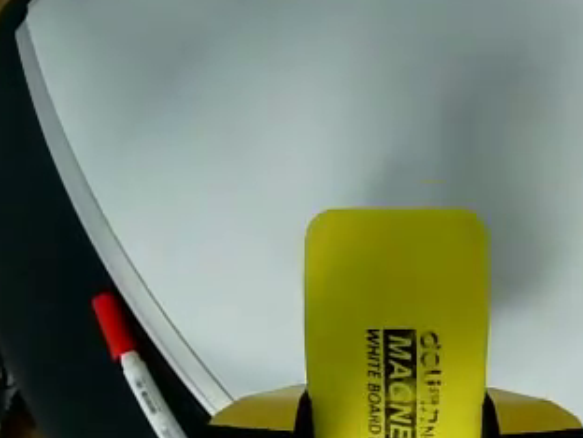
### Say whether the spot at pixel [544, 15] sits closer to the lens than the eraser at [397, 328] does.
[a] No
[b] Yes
[a]

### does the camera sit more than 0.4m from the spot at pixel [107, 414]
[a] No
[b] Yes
[a]

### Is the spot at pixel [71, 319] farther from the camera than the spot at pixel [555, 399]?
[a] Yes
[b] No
[a]

